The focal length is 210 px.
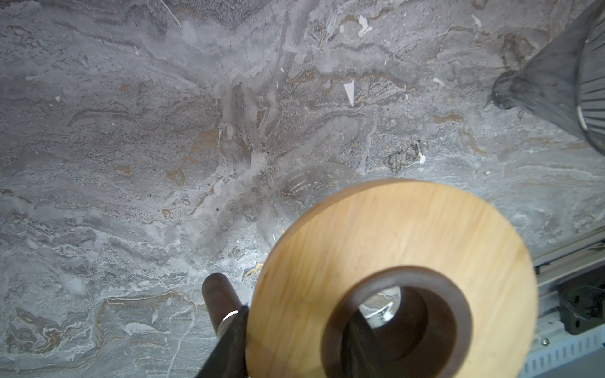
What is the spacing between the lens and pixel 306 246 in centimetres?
7.6

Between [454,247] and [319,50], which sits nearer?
[454,247]

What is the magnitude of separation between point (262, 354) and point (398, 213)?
0.07m

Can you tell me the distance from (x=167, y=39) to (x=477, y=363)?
0.874ft

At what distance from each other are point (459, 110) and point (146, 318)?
1.192 ft

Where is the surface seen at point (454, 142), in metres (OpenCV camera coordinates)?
(0.156, -0.048, 0.208)

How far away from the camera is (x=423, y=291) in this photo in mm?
87

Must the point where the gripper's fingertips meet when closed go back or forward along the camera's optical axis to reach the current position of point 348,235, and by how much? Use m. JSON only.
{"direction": "back", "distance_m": 0.018}

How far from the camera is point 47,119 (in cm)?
17.0

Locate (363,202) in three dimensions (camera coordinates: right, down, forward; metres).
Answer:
(0.024, 0.003, 0.075)

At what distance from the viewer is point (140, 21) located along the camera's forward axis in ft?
0.54

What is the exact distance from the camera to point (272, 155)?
0.19 meters

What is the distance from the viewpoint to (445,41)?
0.616 ft

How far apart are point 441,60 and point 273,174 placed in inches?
7.10

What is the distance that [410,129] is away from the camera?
20.1 centimetres

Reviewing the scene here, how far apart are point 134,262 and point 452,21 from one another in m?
0.35

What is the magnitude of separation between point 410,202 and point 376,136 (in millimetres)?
138

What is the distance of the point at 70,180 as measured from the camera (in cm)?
18.1

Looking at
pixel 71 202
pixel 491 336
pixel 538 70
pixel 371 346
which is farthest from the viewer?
pixel 71 202

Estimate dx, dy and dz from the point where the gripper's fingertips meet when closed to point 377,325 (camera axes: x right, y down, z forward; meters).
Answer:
(0.096, 0.090, 0.150)

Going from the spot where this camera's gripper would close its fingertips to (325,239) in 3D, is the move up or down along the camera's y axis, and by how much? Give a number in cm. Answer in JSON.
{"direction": "up", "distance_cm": 3.6}

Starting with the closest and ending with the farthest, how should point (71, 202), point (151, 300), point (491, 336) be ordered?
point (491, 336) < point (71, 202) < point (151, 300)

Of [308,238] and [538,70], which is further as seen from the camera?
[538,70]

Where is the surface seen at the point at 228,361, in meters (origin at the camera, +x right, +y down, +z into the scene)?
(-0.021, 0.049, 0.066)

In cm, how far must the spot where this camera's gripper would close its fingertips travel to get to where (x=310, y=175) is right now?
12.7

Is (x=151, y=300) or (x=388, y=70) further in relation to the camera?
(x=151, y=300)

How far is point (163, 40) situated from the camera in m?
0.17
